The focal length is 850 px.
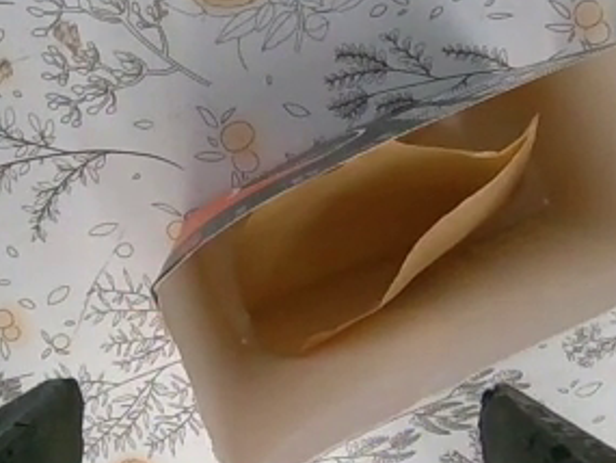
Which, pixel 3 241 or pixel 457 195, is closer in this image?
pixel 457 195

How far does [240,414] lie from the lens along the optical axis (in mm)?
226

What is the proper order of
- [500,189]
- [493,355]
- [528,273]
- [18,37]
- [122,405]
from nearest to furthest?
[493,355]
[500,189]
[528,273]
[18,37]
[122,405]

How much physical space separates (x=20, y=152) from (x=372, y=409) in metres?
0.18

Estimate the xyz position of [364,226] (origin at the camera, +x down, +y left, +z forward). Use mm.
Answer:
(-2, -19, 296)

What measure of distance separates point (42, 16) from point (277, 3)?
8.7cm

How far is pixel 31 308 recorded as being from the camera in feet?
1.07

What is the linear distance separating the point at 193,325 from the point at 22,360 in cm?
14.1

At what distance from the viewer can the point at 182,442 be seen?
0.34 m

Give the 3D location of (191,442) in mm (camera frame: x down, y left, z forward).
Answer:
(86, 48, 339)

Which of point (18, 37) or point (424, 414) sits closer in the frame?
point (18, 37)

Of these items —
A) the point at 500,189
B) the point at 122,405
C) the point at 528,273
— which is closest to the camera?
the point at 500,189

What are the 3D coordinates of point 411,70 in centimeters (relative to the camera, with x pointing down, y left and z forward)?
(-6.0, -3.9, 32.3)

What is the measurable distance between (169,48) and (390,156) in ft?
0.39

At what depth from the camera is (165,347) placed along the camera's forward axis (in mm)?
333

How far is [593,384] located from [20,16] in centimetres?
26.6

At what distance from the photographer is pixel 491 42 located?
32.3 centimetres

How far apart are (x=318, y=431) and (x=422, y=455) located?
15.1 cm

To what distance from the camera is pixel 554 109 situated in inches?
10.82

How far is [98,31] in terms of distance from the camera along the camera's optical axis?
0.31 metres

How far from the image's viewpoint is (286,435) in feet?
0.69

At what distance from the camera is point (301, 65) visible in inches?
12.61

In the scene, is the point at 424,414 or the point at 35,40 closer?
the point at 35,40
